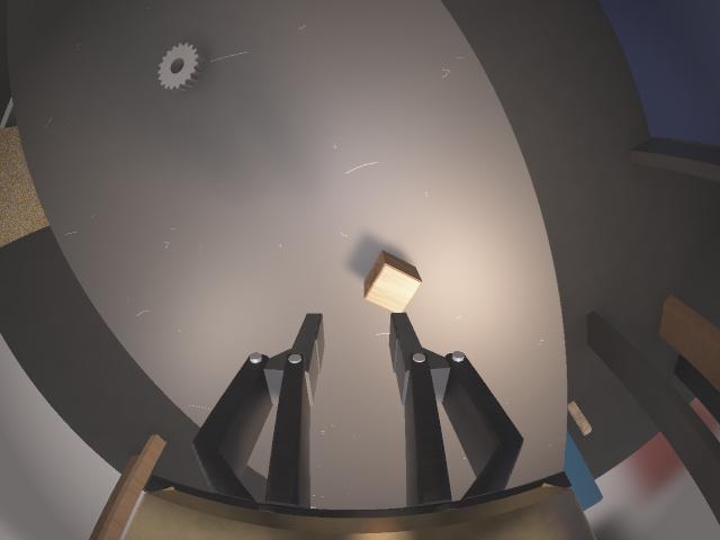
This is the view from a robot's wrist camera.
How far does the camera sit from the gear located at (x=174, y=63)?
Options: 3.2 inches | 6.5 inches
6.5 inches
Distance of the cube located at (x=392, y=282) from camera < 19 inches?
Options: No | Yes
Yes
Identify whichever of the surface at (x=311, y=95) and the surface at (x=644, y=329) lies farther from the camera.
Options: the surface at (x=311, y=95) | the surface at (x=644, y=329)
the surface at (x=644, y=329)
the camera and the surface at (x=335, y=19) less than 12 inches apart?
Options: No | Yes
Yes
